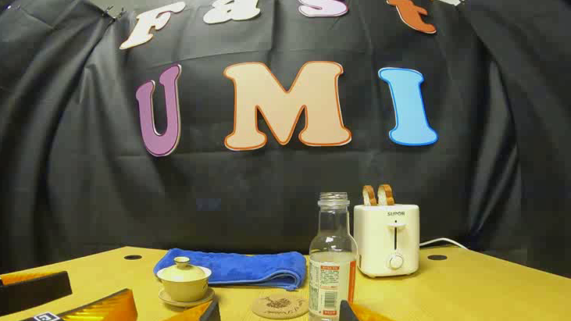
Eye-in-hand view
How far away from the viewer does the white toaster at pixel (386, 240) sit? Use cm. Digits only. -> 46.4
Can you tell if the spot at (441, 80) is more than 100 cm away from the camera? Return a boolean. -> False
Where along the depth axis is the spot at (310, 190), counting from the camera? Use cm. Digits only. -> 72.3
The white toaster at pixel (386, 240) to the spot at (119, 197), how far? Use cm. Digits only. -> 85.7
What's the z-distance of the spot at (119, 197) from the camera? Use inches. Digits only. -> 29.3
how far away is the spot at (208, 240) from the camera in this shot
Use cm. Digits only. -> 73.3
